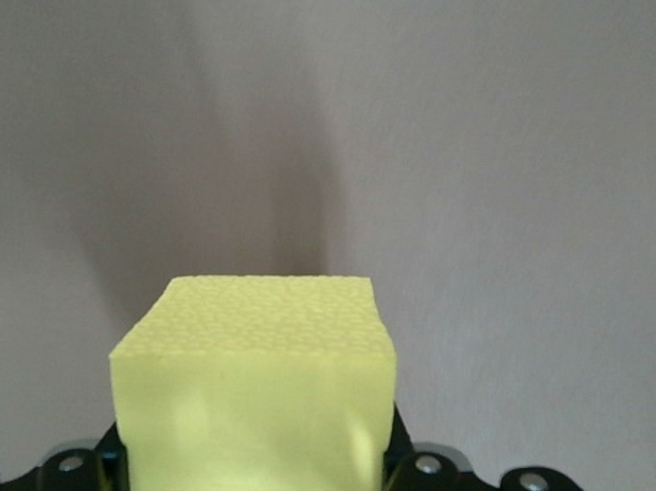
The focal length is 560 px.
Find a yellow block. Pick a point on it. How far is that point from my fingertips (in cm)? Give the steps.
Where the fingertips would meet: at (265, 431), depth ≈ 16.4 cm
Yellow block: at (255, 380), depth ≈ 11.3 cm
Ahead = object depth − fingertip depth = 11.3 − 16.4 = -5.1 cm
Right of the fingertips ≈ 0.1 cm
Down from the fingertips ≈ -3.0 cm
Total distance = √(ahead² + right² + down²) = √((-5.1)² + 0.1² + (-3.0)²) = 5.9 cm
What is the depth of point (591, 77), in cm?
19.2
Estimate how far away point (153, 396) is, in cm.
11.3
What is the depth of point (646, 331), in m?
0.211
